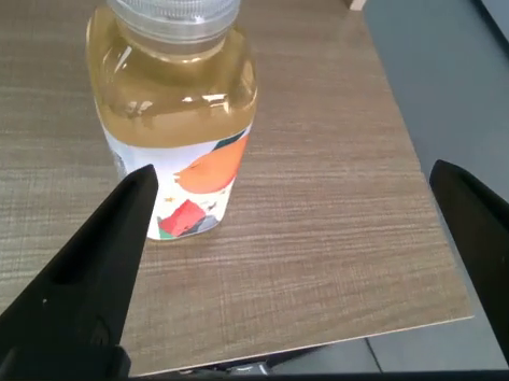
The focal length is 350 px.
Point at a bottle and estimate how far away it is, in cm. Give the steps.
Location: (174, 118)
Edges: (102, 126), (256, 100)
Size in pixels = sqrt((256 - 102)**2 + (126 - 100)**2) = 156 px
True size ~ 5.7 cm
Depth = focal length * true size / size in pixels = 350 * 5.7 / 156 = 12.8 cm
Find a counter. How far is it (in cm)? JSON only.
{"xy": [329, 248], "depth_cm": 26.2}
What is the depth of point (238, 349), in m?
0.22
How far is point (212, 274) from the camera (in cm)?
23.3
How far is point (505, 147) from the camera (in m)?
1.45
